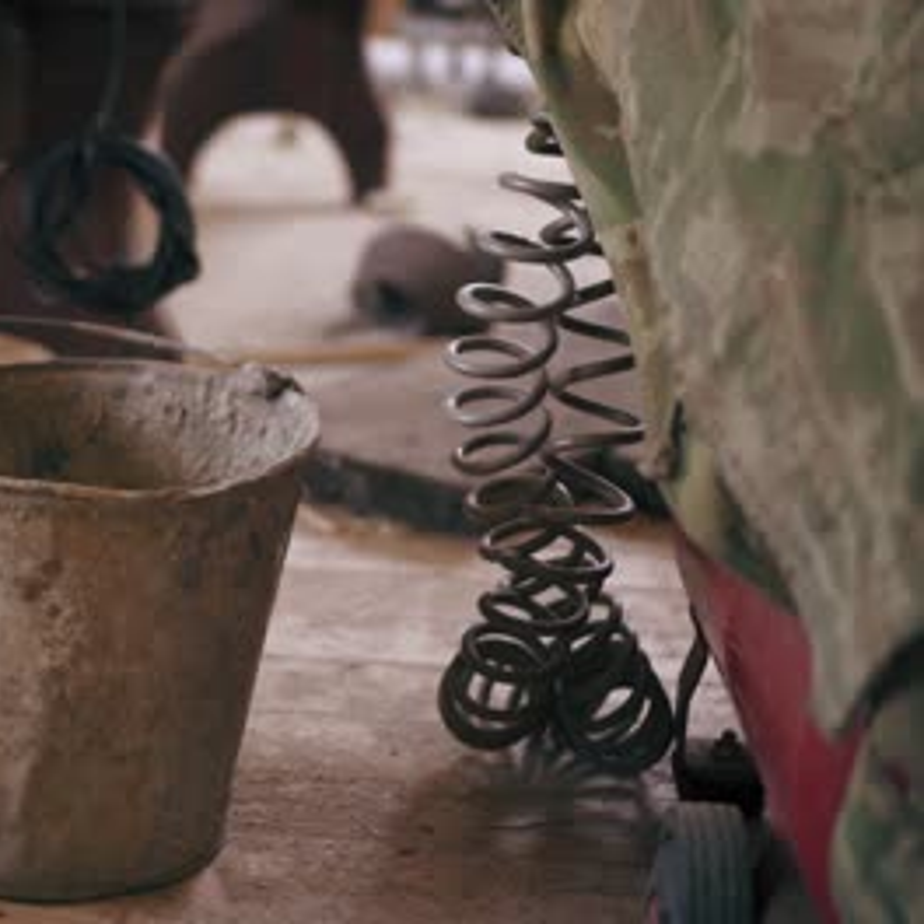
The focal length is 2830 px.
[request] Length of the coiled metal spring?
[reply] 0.37 m
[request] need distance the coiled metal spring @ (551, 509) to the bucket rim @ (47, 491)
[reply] 0.36 m
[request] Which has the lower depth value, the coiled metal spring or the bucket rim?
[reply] the bucket rim
